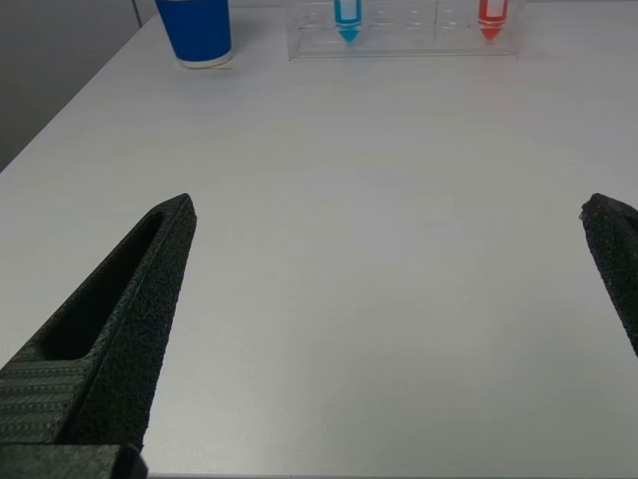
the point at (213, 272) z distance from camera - 294 mm
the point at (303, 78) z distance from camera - 479 mm
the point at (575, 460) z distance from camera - 199 mm
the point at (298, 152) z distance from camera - 383 mm
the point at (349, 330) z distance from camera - 257 mm
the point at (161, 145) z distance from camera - 404 mm
